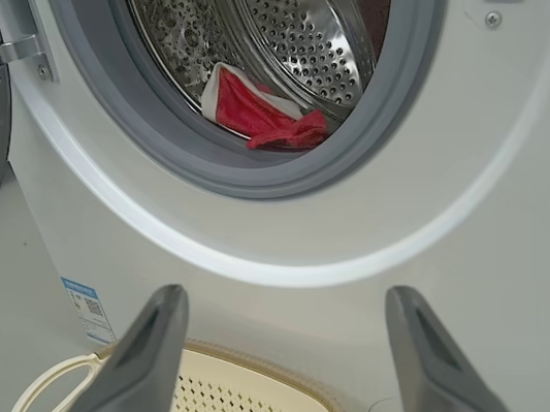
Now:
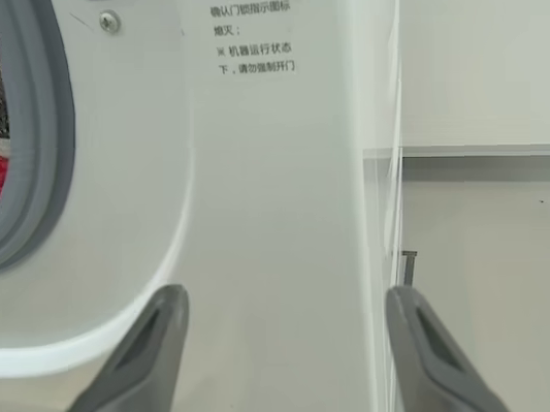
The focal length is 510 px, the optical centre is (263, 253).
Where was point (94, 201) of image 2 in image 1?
[408, 153]
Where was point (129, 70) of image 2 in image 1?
[491, 57]
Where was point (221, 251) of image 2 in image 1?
[515, 208]
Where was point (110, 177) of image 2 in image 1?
[433, 136]
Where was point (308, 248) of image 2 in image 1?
out of view
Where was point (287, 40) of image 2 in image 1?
out of view
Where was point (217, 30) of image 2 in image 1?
out of view
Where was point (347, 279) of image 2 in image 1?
out of view
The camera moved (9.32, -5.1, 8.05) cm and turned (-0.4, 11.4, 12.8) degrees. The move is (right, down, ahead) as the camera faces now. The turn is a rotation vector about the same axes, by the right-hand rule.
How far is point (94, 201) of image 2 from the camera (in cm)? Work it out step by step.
Match in image 1: (408, 153)
Lens distortion: small
Without the rotation = (408, 153) rotated by (0.4, -11.4, -12.8) degrees = (279, 135)
Disparity in x = 279 - 94 = 185 px
Pixels from centre = 279 - 263 = 16 px
Depth = (focal length · move right - pixels from centre · move ahead) / disparity = (510 · 9.32 - 16 · 8.05) / 185 = (4753.2 - 128.8) / 185 = 4624.4 / 185 = 25.0 cm
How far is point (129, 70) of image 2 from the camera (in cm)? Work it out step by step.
Match in image 1: (491, 57)
Lens distortion: small
Without the rotation = (491, 57) rotated by (0.4, -11.4, -12.8) degrees = (334, 32)
Disparity in x = 334 - 129 = 205 px
Pixels from centre = 334 - 263 = 71 px
Depth = (focal length · move right - pixels from centre · move ahead) / disparity = (510 · 9.32 - 71 · 8.05) / 205 = (4753.2 - 571.55) / 205 = 4181.65 / 205 = 20.4 cm
